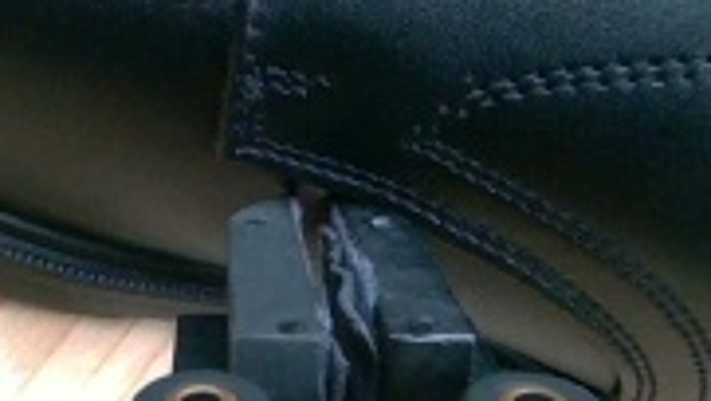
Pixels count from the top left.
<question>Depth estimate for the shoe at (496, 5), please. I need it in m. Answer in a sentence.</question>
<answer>Seen from the camera, the shoe at (496, 5) lies at a depth of 0.099 m.</answer>
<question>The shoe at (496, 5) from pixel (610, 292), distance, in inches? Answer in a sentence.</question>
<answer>From the shoe at (496, 5) to pixel (610, 292) it is 1.6 in.</answer>
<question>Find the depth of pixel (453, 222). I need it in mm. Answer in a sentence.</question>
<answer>Seen from the camera, pixel (453, 222) lies at a depth of 107 mm.</answer>
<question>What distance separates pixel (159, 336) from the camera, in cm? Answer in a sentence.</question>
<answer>The distance between the lens and pixel (159, 336) is 13.7 cm.</answer>
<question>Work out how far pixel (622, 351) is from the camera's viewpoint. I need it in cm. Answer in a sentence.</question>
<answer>Pixel (622, 351) is at a depth of 12.2 cm.</answer>
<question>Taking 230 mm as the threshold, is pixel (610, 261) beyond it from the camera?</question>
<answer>Nope</answer>
